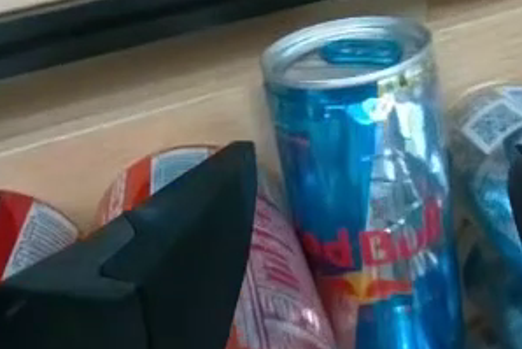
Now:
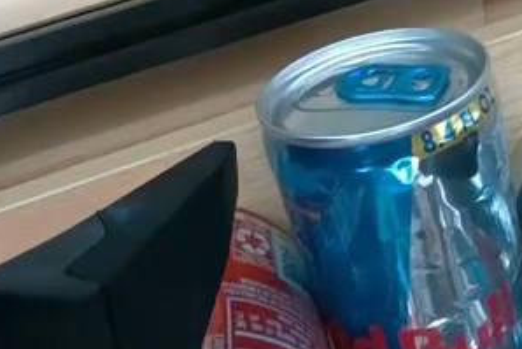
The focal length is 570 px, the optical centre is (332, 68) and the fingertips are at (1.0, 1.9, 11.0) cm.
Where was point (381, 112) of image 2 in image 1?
[355, 69]
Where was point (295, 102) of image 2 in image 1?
[289, 63]
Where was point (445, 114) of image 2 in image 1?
[400, 70]
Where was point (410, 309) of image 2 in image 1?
[369, 215]
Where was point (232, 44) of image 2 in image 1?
[227, 24]
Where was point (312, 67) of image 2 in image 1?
[301, 40]
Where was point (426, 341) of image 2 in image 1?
[379, 240]
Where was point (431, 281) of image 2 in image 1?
[386, 192]
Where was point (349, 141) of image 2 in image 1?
[333, 84]
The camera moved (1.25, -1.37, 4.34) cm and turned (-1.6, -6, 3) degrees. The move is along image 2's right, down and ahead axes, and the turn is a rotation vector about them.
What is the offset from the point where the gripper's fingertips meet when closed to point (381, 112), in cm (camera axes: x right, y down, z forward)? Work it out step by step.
In image 1: (355, 69)
Lens distortion: small
Corrected for the turn = (355, 69) rotated by (1.6, 6, -3) degrees = (415, 50)
Parallax in y = 50 - 112 = -62 px
Pixels from centre = 50 - 68 = -18 px
Depth = (focal length · move down - pixels from centre · move ahead) / parallax = (570 · (-1.37) - (-18) · 4.34) / (-62) = (-780.9 - (-78.12)) / (-62) = -702.78 / (-62) = 11.3 cm
Right of the camera = (x - centre x) · depth / focal length = (381 - 332) · 11.3 / 570 = 1.0 cm
Down from the camera = (y - centre y) · depth / focal length = (112 - 68) · 11.3 / 570 = 0.9 cm
Offset = (right, down, depth) - fingertips = (1.0, 0.9, 11.3) - (1.0, 1.9, 11.0) = (0.0, -1.0, 0.3) cm
If I closed now, would that point be between the fingertips? maybe
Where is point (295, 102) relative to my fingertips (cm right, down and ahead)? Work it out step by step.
In image 1: (289, 63)
Lens distortion: small
Corrected for the turn = (289, 63) rotated by (1.6, 6, -3) degrees = (348, 48)
Parallax in y = 48 - 102 = -54 px
Pixels from centre = 48 - 68 = -20 px
Depth = (focal length · move down - pixels from centre · move ahead) / parallax = (570 · (-1.37) - (-20) · 4.34) / (-54) = (-780.9 - (-86.8)) / (-54) = -694.1 / (-54) = 12.9 cm
Right of the camera = (x - centre x) · depth / focal length = (295 - 332) · 12.9 / 570 = -0.8 cm
Down from the camera = (y - centre y) · depth / focal length = (102 - 68) · 12.9 / 570 = 0.8 cm
Offset = (right, down, depth) - fingertips = (-0.8, 0.8, 12.9) - (1.0, 1.9, 11.0) = (-1.8, -1.1, 1.9) cm
If I closed now, would that point be between the fingertips? no
